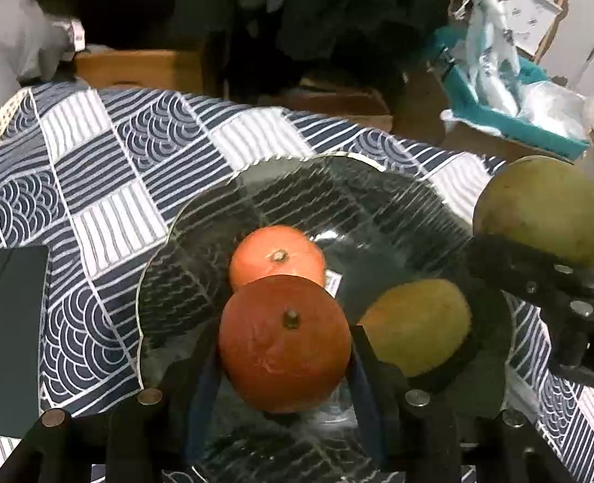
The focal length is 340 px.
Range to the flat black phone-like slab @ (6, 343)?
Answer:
17.5cm
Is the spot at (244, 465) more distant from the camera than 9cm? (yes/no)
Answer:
yes
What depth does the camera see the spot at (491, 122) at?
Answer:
45.5cm
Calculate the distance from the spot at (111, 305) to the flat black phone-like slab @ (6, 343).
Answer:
9.9cm
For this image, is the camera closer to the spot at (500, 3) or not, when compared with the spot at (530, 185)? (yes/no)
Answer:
no
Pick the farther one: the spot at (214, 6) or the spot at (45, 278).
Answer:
the spot at (214, 6)
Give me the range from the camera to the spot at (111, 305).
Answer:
21.4cm
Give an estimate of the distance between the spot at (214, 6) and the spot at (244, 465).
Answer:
58.1cm
